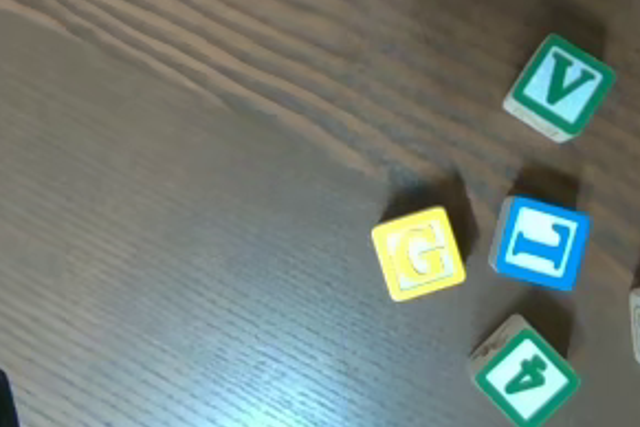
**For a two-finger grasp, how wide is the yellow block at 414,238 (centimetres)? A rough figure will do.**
roughly 3 cm

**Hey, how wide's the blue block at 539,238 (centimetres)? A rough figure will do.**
roughly 3 cm

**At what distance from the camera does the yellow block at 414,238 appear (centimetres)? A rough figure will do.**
roughly 28 cm

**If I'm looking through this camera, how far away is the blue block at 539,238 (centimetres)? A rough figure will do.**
roughly 27 cm

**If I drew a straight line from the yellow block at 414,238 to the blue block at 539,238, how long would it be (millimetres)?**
roughly 47 mm

